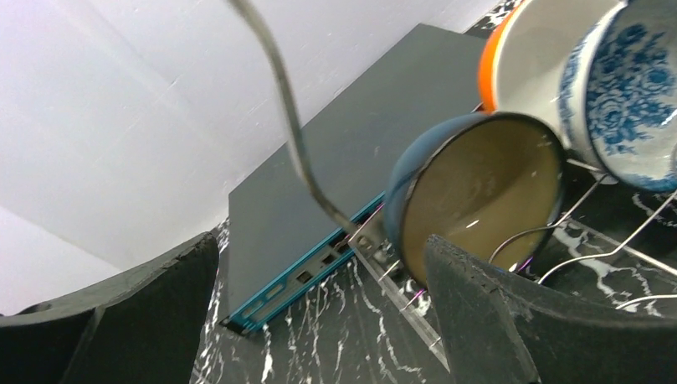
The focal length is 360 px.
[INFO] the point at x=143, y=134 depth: 62.4 cm.
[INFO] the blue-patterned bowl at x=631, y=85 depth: 24.9 cm.
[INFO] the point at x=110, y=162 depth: 64.2 cm.
